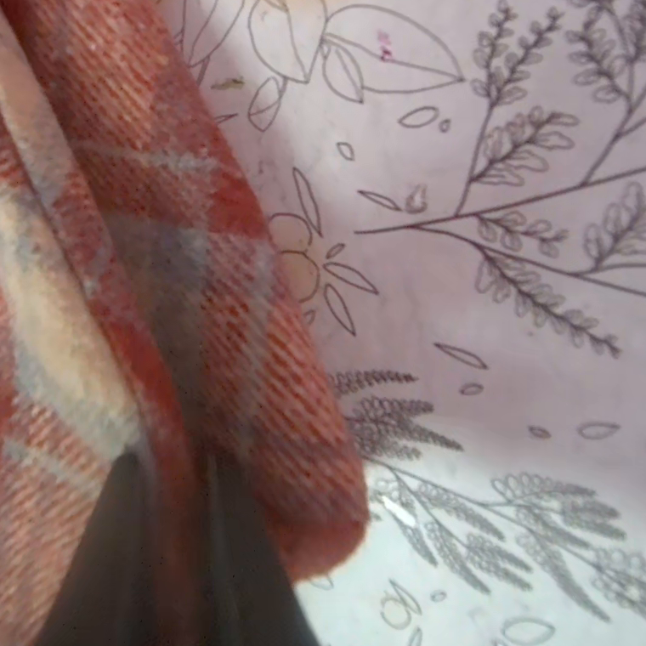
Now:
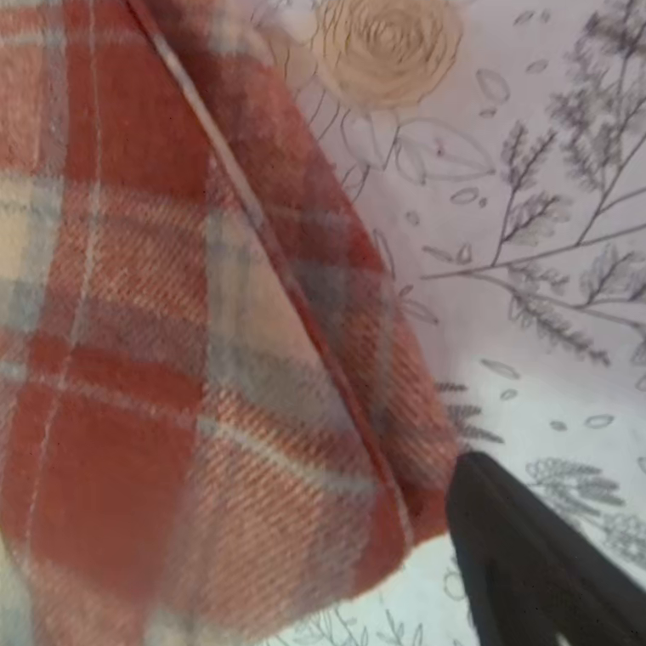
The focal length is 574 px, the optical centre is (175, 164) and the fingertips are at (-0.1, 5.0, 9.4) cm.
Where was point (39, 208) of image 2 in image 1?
out of view
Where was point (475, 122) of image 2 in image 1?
[437, 5]
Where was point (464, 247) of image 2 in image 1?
[416, 191]
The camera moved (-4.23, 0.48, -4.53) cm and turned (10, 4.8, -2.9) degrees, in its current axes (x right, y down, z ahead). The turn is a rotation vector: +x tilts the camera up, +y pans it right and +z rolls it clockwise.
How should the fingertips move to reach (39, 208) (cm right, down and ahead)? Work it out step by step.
Same point in image 1: out of view, so can't triangulate
Estimated depth ~ 17.2 cm
Right of the camera = (x - centre x) * depth / focal length = (39 - 175) * 17.2 / 574 = -4.1 cm
Down from the camera = (y - centre y) * depth / focal length = (208 - 164) * 17.2 / 574 = 1.3 cm
From the fingertips = (right, down, depth) - fingertips = (-4.1, 1.3, 17.2) - (-0.1, 5.0, 9.4) = (-4.0, -3.7, 7.8) cm
Would the fingertips close on that exact spot? no
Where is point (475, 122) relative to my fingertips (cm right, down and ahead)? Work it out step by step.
Same point in image 1: (437, 5)
Lens distortion: small
Without the rotation = (437, 5) rotated by (-10, -4.8, 2.9) degrees = (379, 124)
Disparity in x = 379 - 475 = -96 px
Pixels from centre = 379 - 175 = 204 px
Depth = (focal length * move right - pixels from centre * move ahead) / disparity = (574 * (-4.23) - 204 * (-4.53)) / (-96) = (-2428.02 - (-924.12)) / (-96) = -1503.9 / (-96) = 15.7 cm
Right of the camera = (x - centre x) * depth / focal length = (475 - 175) * 15.7 / 574 = 8.2 cm
Down from the camera = (y - centre y) * depth / focal length = (122 - 164) * 15.7 / 574 = -1.1 cm
From the fingertips = (right, down, depth) - fingertips = (8.2, -1.1, 15.7) - (-0.1, 5.0, 9.4) = (8.3, -6.1, 6.3) cm
Would the fingertips close on that exact spot? no
